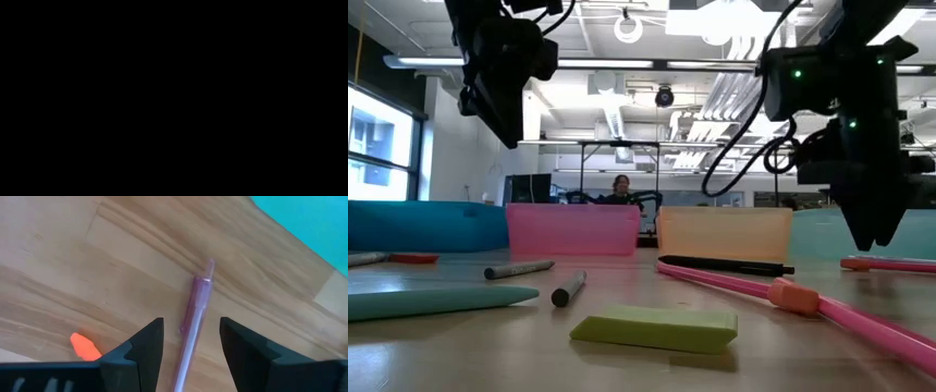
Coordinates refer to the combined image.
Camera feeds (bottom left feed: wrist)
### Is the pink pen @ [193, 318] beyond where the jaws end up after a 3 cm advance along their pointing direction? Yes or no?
no

